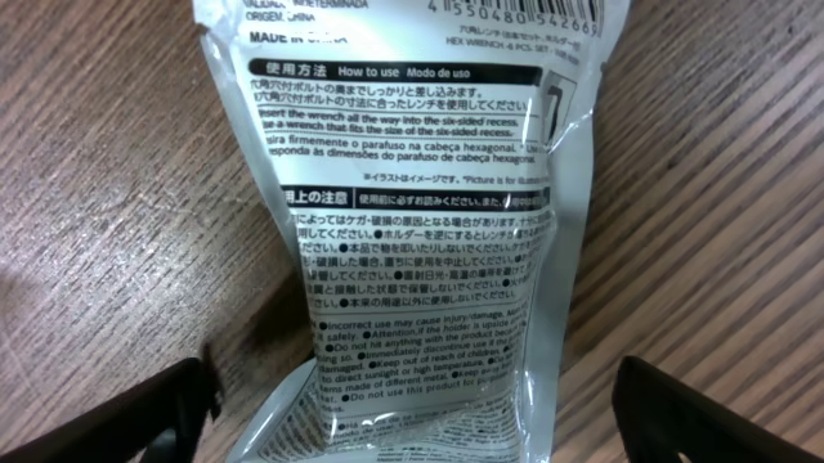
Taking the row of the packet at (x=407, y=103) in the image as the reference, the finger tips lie below it.
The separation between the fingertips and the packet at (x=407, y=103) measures 0.061m.
